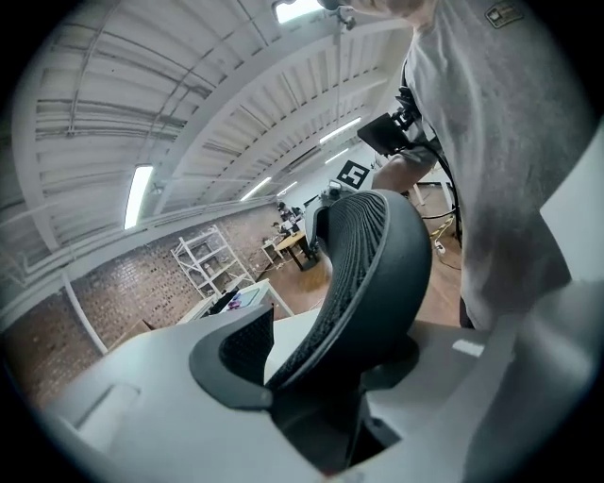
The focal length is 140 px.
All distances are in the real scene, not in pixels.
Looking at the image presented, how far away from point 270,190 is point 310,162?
5.229 feet

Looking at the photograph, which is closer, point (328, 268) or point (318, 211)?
point (318, 211)

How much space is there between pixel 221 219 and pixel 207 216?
1.944 ft

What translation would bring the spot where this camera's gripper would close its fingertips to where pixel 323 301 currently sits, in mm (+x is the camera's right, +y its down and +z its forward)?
(262, 793, 1702)

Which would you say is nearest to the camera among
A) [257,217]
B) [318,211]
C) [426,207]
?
[318,211]

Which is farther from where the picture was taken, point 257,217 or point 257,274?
point 257,217

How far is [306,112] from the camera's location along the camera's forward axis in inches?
86.67

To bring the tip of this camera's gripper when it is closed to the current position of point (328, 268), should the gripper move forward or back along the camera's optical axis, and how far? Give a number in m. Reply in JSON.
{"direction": "forward", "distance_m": 2.435}

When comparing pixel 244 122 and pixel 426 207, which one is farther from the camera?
pixel 426 207

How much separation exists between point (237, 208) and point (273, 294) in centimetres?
375.7

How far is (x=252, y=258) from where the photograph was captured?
444.1 centimetres

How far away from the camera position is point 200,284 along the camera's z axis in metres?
2.59

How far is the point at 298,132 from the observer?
312.9 cm

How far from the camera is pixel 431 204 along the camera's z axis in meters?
2.14

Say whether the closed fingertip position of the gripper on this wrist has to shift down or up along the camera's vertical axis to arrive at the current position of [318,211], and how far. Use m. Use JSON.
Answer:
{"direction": "up", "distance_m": 0.105}

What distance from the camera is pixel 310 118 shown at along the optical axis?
2.27 metres

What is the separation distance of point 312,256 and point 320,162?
2975 millimetres

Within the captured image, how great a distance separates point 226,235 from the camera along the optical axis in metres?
3.92

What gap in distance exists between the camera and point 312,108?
2144 mm

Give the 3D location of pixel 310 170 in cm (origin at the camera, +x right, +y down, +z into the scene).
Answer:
(24.8, -218.8, 427.3)

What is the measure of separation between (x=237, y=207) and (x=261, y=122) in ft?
9.33

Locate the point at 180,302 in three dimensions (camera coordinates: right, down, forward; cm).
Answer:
(-230.7, 120.4, 205.9)

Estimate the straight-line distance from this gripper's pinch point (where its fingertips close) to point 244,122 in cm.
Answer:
279.1

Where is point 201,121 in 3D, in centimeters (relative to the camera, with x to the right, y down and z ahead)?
(-118.0, -136.8, 115.3)

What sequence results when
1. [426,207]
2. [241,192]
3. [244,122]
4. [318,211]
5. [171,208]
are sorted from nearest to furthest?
[318,211]
[244,122]
[426,207]
[171,208]
[241,192]

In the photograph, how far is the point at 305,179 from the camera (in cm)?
440.0

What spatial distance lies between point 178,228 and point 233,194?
6.809 ft
